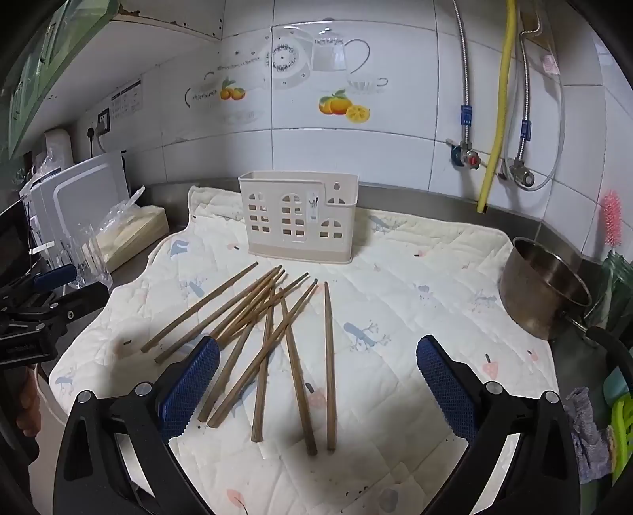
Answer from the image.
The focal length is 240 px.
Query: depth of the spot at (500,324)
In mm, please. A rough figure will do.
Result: 281
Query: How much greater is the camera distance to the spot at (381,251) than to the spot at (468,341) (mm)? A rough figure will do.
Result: 186
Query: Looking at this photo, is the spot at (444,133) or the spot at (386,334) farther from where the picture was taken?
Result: spot at (444,133)
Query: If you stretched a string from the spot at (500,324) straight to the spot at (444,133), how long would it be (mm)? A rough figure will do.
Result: 358
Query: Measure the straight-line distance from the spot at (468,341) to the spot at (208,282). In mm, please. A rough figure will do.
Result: 392
